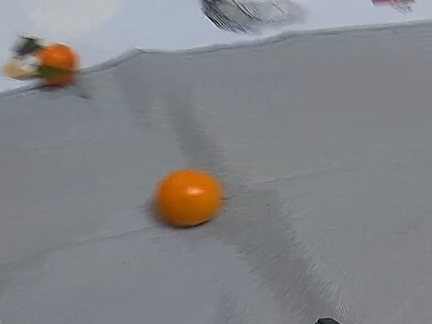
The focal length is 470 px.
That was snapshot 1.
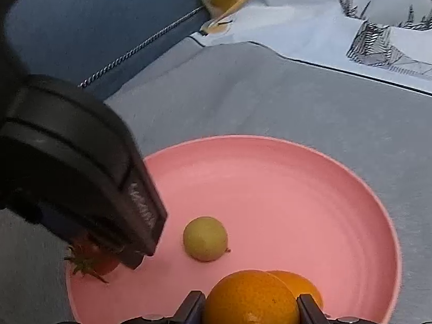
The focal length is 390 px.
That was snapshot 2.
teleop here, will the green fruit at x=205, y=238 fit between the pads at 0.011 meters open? No.
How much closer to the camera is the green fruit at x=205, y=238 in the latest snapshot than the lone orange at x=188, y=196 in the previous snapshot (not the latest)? 0.070 meters.
